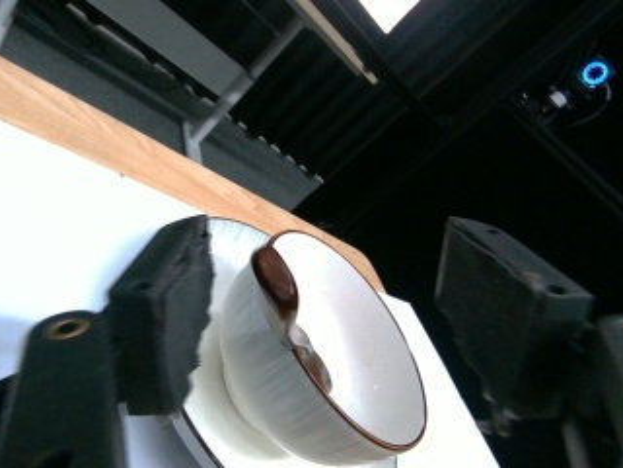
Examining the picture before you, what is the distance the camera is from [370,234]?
4.905ft

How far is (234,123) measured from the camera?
230.0 cm

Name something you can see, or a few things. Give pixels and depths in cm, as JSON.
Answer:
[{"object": "spoon", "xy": [277, 283], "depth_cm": 17.6}]

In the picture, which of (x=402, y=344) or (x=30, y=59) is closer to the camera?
(x=402, y=344)

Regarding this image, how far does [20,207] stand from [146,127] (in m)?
1.54

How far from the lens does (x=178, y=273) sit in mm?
77

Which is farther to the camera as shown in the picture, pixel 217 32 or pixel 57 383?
pixel 217 32

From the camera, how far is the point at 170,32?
1.47m

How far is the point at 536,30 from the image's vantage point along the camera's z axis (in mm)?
1291

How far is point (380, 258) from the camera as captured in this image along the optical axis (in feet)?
4.71

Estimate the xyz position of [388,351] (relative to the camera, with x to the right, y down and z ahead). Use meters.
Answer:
(0.043, 0.066, 0.240)

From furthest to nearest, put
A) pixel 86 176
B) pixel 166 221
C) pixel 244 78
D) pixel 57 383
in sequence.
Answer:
pixel 244 78 → pixel 166 221 → pixel 86 176 → pixel 57 383

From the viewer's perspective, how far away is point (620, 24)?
4.061 ft

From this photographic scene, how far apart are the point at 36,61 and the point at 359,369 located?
156.3 centimetres

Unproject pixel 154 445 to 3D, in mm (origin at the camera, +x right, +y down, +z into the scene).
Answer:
(-64, 86, 168)

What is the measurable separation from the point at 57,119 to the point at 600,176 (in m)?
1.27

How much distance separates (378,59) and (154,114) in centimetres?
99.4

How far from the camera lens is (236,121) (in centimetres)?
227.3
